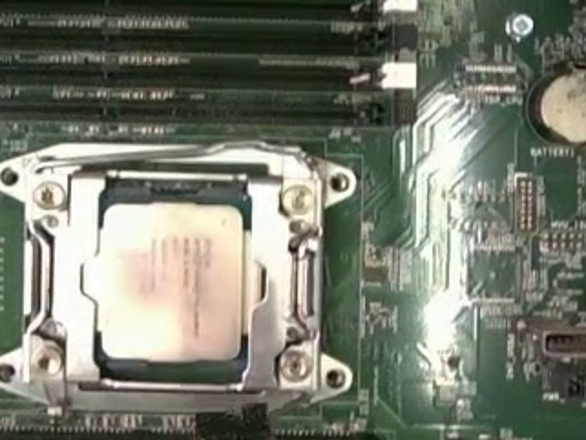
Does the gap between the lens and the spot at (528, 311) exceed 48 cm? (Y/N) N
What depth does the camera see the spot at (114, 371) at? 20 cm from the camera.
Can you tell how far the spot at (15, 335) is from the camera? 20 cm or so.
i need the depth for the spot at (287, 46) It's about 20 cm away.
